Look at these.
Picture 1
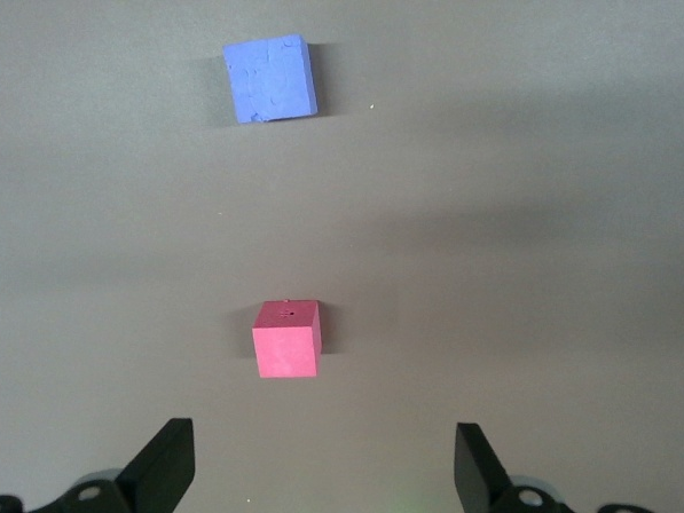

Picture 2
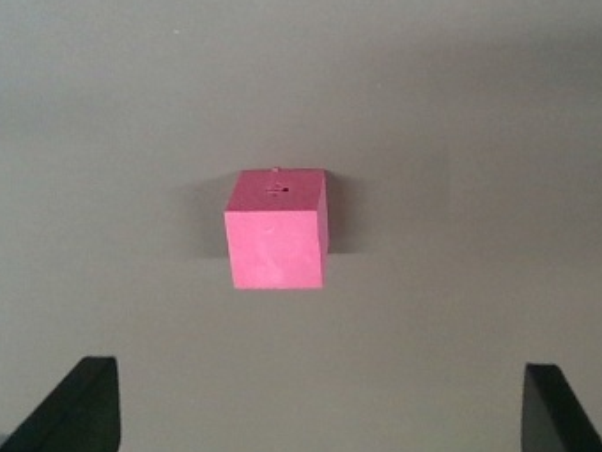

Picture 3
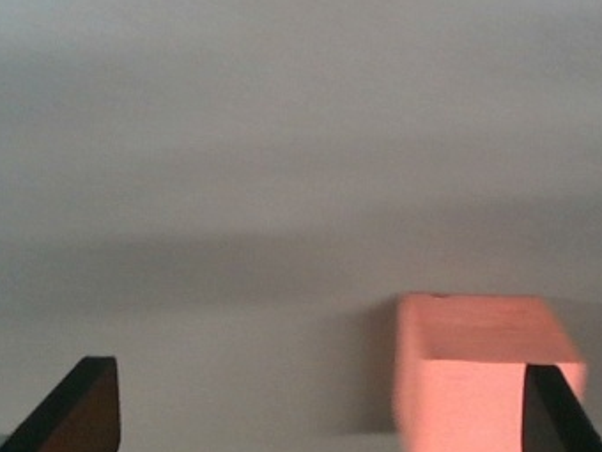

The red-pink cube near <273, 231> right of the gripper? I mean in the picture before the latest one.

no

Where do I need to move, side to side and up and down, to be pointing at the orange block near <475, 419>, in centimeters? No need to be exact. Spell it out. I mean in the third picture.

right five centimetres; down five centimetres

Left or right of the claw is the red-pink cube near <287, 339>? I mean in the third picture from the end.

left

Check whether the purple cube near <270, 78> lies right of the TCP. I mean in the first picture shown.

no

